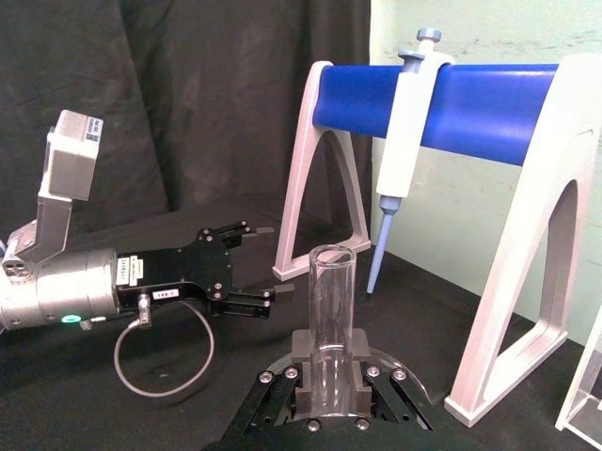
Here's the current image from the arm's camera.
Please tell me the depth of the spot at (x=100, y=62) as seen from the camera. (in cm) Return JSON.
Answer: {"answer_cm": 56.9}
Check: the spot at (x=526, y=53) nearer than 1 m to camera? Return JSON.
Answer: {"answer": true}
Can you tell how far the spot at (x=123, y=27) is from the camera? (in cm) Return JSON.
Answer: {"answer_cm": 57.3}
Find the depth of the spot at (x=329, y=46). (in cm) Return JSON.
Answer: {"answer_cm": 76.9}
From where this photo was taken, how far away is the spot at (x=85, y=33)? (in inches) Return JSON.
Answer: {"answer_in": 21.4}
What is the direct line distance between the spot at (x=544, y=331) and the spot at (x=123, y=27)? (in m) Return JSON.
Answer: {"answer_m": 0.700}
